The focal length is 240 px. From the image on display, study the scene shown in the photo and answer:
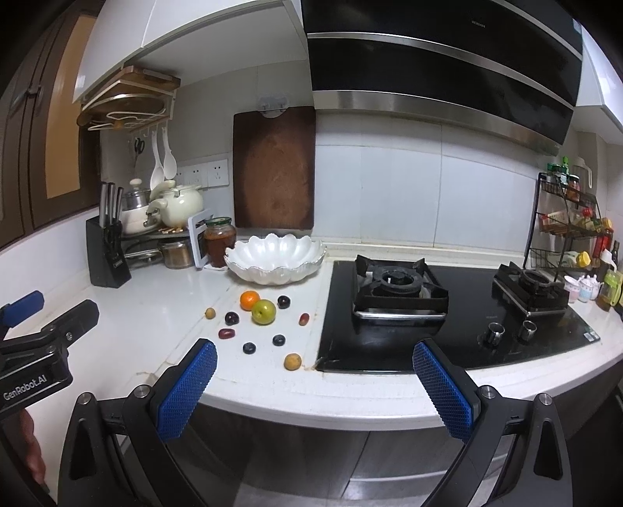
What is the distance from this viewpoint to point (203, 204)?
2.430 feet

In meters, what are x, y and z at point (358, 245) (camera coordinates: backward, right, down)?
(-0.775, 0.144, -0.075)

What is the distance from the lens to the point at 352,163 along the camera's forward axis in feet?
2.25

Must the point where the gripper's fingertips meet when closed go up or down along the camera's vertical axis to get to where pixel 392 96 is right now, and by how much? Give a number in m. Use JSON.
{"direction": "up", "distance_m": 0.486}

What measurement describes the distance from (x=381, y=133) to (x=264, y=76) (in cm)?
43.2

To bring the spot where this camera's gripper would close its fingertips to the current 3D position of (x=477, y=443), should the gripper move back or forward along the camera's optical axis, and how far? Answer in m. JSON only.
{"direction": "back", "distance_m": 0.088}

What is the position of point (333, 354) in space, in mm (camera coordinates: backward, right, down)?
(-373, 31, 140)

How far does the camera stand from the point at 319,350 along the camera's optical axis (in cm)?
38.3

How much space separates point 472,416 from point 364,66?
2.243 feet

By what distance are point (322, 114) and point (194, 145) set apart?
46.9cm

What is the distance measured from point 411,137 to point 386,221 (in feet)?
0.95

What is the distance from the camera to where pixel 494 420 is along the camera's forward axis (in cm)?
4.7

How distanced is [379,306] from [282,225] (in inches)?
17.17

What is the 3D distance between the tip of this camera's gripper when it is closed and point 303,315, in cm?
34.4

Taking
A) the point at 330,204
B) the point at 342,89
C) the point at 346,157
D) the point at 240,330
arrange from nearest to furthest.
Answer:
the point at 240,330 → the point at 342,89 → the point at 346,157 → the point at 330,204

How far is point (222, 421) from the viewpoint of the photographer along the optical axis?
0.35 metres

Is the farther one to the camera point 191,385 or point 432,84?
point 432,84

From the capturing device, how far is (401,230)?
74.8 centimetres

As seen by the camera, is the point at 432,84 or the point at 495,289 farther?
the point at 495,289

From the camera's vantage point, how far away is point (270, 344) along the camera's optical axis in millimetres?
407

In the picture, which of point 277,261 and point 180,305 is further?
point 277,261

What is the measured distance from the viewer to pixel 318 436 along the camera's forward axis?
1.048ft

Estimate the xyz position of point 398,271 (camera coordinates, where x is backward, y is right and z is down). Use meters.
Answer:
(-0.558, 0.202, 0.008)

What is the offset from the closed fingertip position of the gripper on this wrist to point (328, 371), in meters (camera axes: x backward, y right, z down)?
(-0.216, 0.021, 0.120)

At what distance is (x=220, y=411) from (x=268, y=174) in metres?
0.65

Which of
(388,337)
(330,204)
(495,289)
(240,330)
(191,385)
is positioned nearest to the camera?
(191,385)

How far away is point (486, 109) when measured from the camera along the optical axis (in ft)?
1.40
